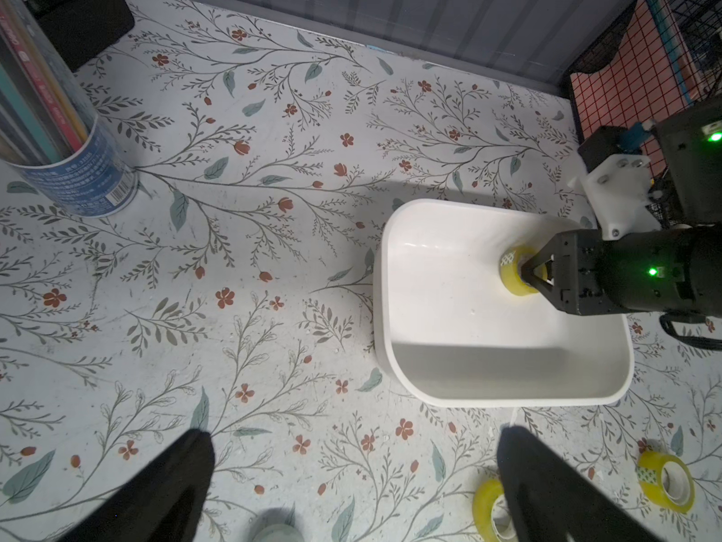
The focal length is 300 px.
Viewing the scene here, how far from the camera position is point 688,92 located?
1.115 feet

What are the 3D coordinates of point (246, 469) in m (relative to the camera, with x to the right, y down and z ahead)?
(-0.092, 0.148, 0.239)

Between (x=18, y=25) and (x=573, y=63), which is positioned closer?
(x=18, y=25)

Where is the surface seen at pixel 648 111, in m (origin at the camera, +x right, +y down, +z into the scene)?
(0.346, -0.180, 0.377)

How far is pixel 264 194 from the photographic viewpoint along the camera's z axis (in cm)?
30.7

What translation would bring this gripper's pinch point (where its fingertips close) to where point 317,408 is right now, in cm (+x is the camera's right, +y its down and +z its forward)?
(-3.6, 6.2, 17.0)

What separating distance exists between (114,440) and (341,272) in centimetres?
22.0

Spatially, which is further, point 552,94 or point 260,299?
point 552,94

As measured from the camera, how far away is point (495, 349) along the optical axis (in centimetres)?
32.3

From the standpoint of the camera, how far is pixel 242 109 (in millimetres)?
328

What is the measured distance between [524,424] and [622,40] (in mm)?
484

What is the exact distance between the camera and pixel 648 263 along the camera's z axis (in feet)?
0.713

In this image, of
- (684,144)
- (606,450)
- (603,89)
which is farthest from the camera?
(603,89)

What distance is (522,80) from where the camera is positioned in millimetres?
492

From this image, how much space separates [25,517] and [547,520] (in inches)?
12.36

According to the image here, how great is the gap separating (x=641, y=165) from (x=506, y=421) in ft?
0.795

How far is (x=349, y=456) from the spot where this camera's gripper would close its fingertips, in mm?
193

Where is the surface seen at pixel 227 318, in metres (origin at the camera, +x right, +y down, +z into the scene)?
(-0.119, 0.039, 0.266)

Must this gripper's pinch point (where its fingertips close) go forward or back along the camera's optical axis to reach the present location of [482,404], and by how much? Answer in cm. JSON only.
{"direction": "forward", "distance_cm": 14.4}

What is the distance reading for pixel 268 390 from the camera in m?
0.258

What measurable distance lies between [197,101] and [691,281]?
17.11 inches

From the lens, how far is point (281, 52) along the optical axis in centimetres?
36.3

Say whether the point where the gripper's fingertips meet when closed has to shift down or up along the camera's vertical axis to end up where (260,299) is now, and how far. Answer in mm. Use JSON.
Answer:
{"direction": "up", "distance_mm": 26}

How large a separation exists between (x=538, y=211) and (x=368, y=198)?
8.97 inches

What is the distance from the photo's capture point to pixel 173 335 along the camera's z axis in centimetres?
25.1

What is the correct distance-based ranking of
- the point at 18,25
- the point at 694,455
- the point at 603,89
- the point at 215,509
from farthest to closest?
1. the point at 603,89
2. the point at 694,455
3. the point at 215,509
4. the point at 18,25
